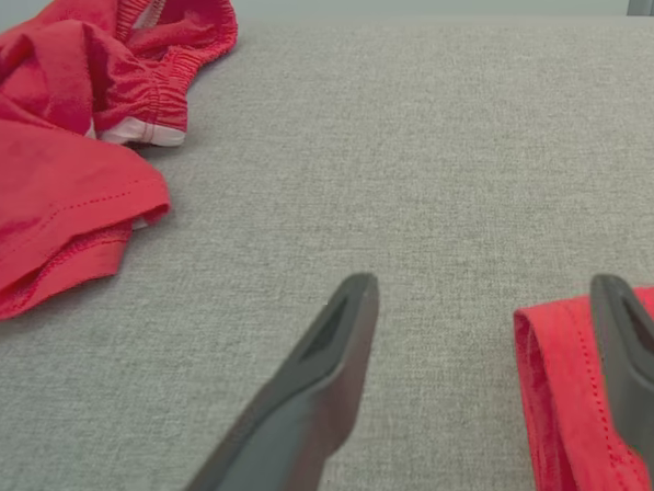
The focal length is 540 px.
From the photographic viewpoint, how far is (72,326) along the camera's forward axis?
213mm

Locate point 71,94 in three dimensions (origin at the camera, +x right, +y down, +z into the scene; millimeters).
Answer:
(-103, -62, 254)

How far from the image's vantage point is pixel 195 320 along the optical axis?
20.4 cm

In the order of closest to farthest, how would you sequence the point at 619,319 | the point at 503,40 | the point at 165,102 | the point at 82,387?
the point at 619,319, the point at 82,387, the point at 165,102, the point at 503,40

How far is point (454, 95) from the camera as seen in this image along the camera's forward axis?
28.7 centimetres

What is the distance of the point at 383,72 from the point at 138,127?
0.134 meters

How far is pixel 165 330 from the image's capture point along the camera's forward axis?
0.204 m

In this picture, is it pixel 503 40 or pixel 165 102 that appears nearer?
pixel 165 102

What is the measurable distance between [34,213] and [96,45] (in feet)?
0.265

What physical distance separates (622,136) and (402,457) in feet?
0.610

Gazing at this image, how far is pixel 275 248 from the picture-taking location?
222 mm

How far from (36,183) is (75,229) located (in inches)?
1.05

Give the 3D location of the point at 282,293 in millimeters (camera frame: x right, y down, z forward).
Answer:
(-15, 18, 205)

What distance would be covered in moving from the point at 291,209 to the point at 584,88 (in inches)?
6.91

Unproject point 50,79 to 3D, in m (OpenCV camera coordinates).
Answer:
(-0.109, -0.067, 0.251)

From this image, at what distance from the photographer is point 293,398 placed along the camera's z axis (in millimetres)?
81

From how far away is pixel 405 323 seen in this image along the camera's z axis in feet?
0.605

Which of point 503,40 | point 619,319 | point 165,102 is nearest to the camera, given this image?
point 619,319

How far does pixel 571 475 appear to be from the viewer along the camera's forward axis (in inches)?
5.03

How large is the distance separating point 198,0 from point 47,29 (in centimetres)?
13.9

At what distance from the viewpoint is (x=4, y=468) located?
18.1cm

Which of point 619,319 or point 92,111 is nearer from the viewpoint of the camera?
point 619,319

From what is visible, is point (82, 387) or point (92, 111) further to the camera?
point (92, 111)
